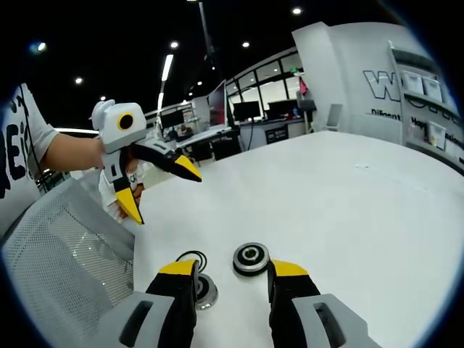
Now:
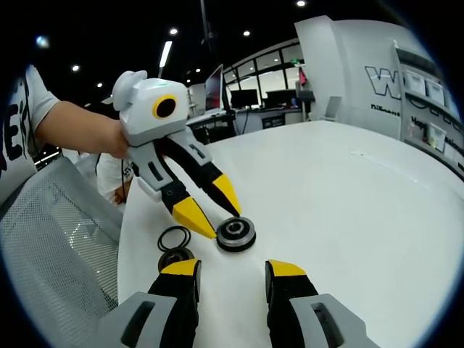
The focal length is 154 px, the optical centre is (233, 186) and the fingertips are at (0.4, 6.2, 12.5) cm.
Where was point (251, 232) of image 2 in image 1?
[265, 258]
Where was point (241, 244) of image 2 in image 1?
[257, 270]
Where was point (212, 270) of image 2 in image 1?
[230, 293]
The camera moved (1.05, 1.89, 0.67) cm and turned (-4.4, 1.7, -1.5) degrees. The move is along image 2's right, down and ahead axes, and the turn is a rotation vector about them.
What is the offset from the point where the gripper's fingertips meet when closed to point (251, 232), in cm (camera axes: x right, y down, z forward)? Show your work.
Same point in image 1: (265, 258)
Lens distortion: too large to triangulate
Estimated depth ~ 15.4 cm
Right of the camera ~ 1.9 cm
Down from the camera ~ 4.8 cm
Offset = (right, down, depth) - fingertips = (1.9, 4.8, 15.4) - (0.4, 6.2, 12.5) = (1.5, -1.4, 2.9) cm
Would the fingertips close on that exact spot? no
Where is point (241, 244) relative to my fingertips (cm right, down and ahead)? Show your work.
Same point in image 1: (257, 270)
Lens distortion: too large to triangulate
Estimated depth ~ 14.6 cm
Right of the camera ~ 0.9 cm
Down from the camera ~ 5.9 cm
Offset = (right, down, depth) - fingertips = (0.9, 5.9, 14.6) - (0.4, 6.2, 12.5) = (0.5, -0.3, 2.1) cm
Would the fingertips close on that exact spot? no
